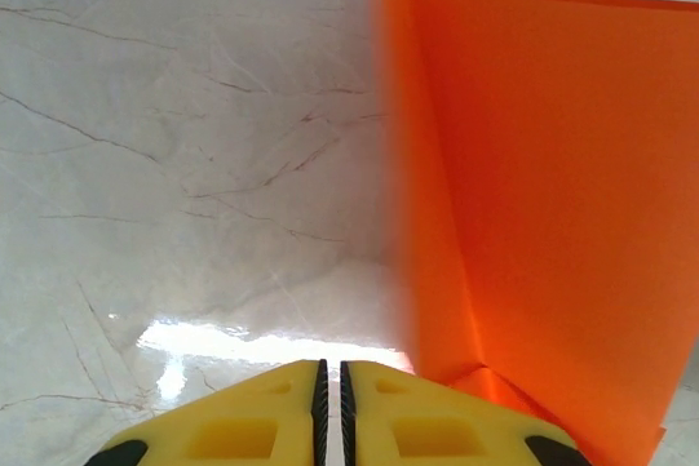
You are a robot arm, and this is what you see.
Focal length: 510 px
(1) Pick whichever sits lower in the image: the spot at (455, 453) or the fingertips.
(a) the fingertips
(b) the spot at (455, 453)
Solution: (b)
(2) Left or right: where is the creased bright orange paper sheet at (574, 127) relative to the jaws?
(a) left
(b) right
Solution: (b)
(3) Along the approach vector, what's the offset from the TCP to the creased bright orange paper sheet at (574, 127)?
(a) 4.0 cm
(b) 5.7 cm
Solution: (b)
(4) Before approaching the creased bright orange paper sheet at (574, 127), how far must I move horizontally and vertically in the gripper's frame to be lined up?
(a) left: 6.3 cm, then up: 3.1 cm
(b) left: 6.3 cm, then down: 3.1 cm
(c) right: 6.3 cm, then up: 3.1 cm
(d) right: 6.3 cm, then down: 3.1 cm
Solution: (c)
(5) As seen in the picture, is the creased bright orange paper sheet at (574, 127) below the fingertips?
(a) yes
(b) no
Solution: (b)
